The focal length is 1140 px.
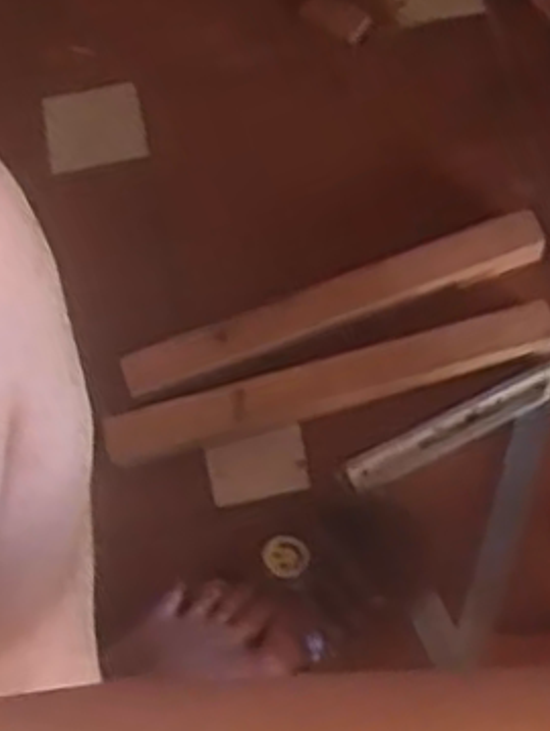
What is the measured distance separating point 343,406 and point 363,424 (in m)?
0.02

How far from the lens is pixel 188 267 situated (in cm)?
90.8

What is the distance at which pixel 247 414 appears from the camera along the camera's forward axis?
821mm

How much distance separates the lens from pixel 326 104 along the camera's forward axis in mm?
921

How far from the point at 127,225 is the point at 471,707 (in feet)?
2.09

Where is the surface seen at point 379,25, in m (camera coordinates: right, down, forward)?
(0.089, -0.286, 0.958)

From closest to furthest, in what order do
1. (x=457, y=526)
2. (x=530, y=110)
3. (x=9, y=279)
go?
(x=9, y=279) → (x=457, y=526) → (x=530, y=110)

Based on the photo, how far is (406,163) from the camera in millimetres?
903

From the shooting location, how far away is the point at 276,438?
826mm

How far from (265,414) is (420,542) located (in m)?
0.14

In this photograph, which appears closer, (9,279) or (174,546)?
(9,279)

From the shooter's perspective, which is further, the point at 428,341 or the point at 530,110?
the point at 530,110

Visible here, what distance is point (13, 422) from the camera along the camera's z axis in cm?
39.7

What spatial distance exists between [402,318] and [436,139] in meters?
0.16

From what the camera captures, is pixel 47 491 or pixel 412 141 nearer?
pixel 47 491

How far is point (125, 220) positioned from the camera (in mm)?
934

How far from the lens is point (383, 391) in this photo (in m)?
0.82

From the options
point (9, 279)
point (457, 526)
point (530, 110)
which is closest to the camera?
point (9, 279)

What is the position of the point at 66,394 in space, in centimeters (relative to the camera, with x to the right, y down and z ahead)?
(-7.6, 1.0, 42.2)

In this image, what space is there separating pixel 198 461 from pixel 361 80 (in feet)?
1.12

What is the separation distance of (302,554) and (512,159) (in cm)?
36.1

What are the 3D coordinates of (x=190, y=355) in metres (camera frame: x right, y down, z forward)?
(-0.061, -0.007, 0.835)

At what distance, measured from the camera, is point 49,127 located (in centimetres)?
95.2
